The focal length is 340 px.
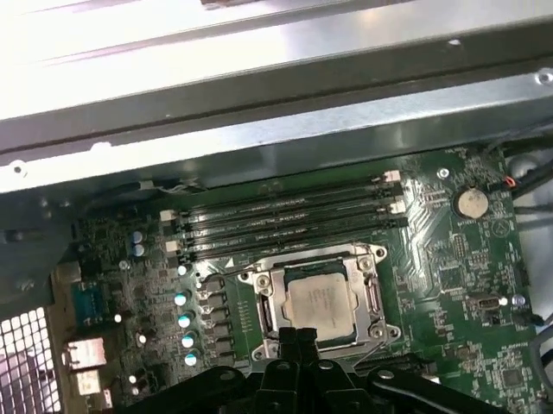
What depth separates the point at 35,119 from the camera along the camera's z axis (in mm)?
89

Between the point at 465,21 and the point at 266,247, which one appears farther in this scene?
the point at 465,21

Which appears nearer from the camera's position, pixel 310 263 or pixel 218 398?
pixel 218 398

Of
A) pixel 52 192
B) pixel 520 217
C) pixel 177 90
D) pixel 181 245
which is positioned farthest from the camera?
pixel 520 217

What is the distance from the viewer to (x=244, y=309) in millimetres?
235

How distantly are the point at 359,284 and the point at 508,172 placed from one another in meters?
0.140

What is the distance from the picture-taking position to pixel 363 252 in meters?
0.233

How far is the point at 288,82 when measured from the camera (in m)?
0.087

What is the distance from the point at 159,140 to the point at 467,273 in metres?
0.225

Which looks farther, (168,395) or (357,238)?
(357,238)

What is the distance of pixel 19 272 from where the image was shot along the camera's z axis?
0.164m

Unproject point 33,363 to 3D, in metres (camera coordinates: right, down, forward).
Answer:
(-0.133, 0.084, 0.187)

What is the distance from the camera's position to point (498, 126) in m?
0.192

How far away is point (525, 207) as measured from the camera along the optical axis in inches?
9.69

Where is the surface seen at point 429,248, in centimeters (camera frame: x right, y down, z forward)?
(10.6, 2.6, 23.4)

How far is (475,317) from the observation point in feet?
0.763

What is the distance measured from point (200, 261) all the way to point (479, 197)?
7.58 inches

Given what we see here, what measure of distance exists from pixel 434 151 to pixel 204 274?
179 millimetres

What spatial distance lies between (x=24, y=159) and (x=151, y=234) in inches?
6.01

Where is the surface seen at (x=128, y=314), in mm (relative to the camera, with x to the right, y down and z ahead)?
(-101, 72, 236)

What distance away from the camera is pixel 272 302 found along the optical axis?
22.8 cm

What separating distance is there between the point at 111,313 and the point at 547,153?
332 millimetres

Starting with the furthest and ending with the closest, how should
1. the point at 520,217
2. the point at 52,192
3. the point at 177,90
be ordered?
the point at 520,217, the point at 52,192, the point at 177,90
